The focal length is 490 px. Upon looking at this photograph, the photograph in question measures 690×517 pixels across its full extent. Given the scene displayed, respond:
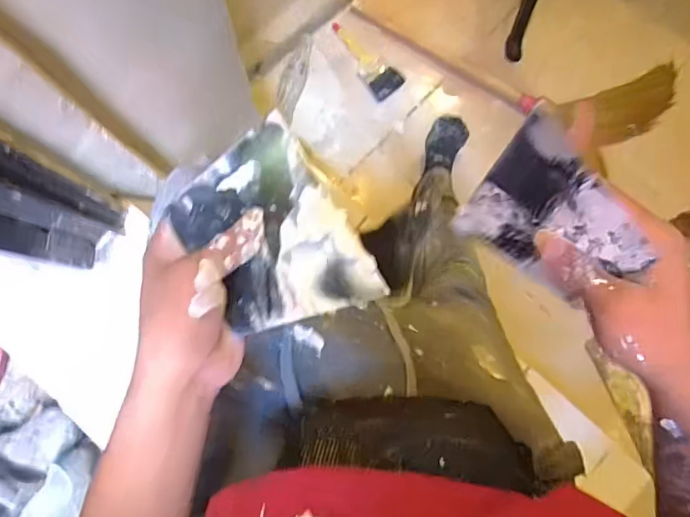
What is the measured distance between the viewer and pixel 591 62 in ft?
3.986

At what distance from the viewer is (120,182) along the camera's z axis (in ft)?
1.791

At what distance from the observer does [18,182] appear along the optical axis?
38.5 centimetres

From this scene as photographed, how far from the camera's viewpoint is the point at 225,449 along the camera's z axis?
0.399 meters

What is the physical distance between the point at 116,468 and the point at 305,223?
0.176 metres

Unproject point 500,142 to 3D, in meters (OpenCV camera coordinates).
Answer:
(0.389, -0.292, 1.235)

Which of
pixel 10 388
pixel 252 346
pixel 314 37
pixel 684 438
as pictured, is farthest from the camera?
pixel 314 37

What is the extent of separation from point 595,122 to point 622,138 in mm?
97

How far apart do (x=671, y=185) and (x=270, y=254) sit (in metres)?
1.240

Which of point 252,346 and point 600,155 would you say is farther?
point 600,155

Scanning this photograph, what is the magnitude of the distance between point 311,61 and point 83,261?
801mm

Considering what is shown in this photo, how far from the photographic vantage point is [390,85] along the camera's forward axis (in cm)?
116.8

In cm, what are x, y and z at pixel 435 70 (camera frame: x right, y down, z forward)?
(21.6, -45.1, 118.0)

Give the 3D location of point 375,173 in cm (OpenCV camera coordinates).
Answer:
(7.0, -20.1, 115.6)

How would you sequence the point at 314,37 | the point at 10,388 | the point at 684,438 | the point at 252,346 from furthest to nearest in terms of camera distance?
the point at 314,37 → the point at 10,388 → the point at 252,346 → the point at 684,438

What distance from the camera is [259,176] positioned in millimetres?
320

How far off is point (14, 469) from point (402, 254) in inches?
28.67

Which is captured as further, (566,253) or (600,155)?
(600,155)

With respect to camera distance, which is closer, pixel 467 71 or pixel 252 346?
pixel 252 346

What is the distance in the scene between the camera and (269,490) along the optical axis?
30.8 centimetres

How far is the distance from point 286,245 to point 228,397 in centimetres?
16.9

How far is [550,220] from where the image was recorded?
293 millimetres

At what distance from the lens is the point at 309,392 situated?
0.437m
